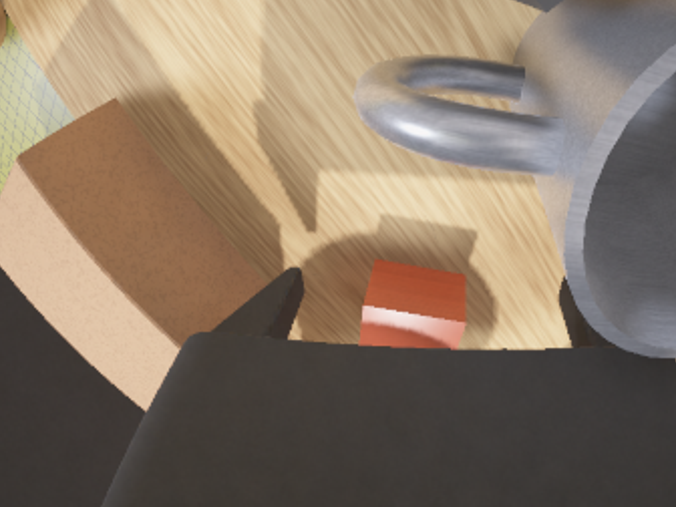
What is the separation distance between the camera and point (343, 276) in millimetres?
170

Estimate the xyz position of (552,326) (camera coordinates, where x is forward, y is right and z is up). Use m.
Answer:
(0.162, 0.089, -0.032)

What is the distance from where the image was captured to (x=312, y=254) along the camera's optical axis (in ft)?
0.548

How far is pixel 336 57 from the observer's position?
4.70 inches

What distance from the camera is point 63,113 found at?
158mm

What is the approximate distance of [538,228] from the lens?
0.449 ft

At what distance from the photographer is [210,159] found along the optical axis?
0.152 metres

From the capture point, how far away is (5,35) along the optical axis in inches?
5.51

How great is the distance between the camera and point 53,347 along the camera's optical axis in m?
0.499

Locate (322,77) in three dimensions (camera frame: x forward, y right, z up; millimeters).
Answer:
(124, -6, 54)

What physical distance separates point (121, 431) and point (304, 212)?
20.19 inches

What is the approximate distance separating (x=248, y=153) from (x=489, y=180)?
0.084m

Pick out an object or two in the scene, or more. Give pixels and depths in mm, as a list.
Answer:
- block [413,306]: 142 mm
- box [115,250]: 128 mm

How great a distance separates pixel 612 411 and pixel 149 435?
9.1 cm
